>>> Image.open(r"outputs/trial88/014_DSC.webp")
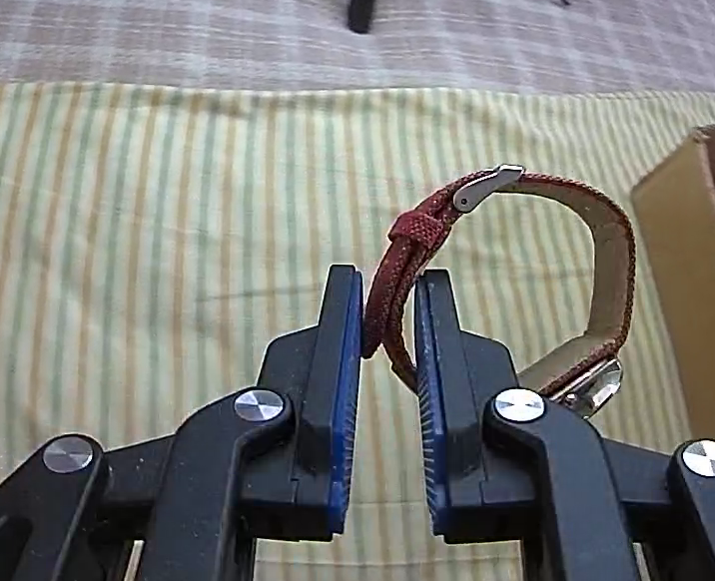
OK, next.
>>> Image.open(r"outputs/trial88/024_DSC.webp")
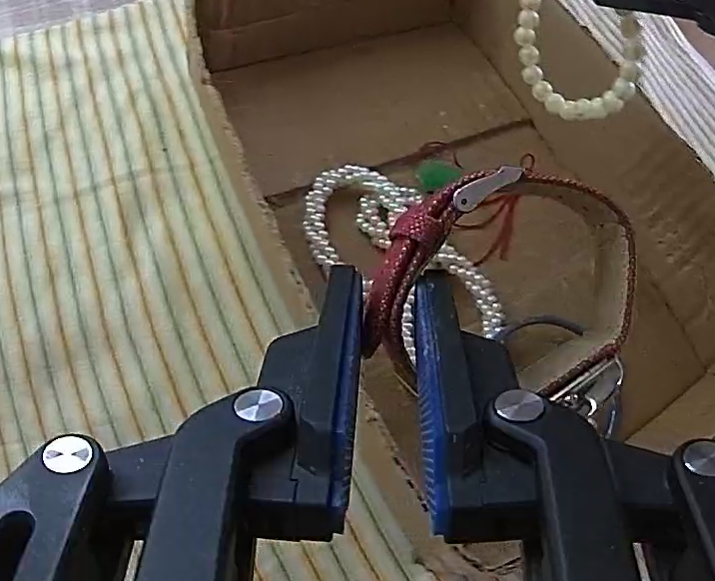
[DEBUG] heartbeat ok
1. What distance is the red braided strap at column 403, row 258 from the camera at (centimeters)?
12.1 cm
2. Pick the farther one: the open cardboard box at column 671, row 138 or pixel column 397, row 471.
the open cardboard box at column 671, row 138
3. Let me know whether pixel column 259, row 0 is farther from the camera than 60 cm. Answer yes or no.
no
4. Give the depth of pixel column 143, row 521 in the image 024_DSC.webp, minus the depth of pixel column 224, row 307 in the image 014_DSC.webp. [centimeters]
-16.9 cm
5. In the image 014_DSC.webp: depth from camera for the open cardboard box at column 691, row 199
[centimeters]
26.7 cm
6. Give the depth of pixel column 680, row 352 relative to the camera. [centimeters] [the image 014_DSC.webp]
28.6 cm
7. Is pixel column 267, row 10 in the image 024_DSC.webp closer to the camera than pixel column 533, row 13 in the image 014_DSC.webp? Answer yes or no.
yes
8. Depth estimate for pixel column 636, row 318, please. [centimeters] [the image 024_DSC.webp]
26.2 cm
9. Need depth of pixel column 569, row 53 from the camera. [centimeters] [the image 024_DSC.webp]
26.9 cm
